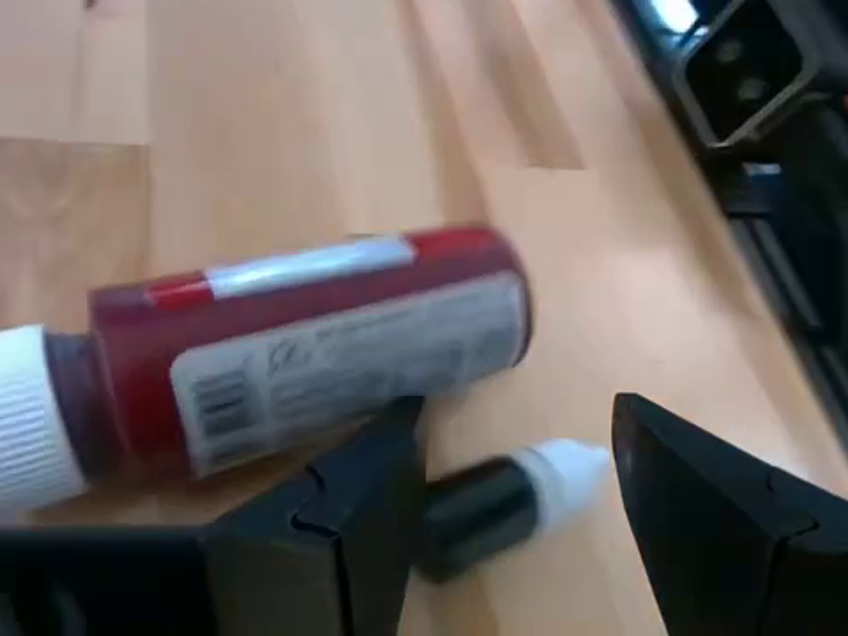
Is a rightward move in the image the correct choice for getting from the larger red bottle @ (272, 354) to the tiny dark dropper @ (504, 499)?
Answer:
yes
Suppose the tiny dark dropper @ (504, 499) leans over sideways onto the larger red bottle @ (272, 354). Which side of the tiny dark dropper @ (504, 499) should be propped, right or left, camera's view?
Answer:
left
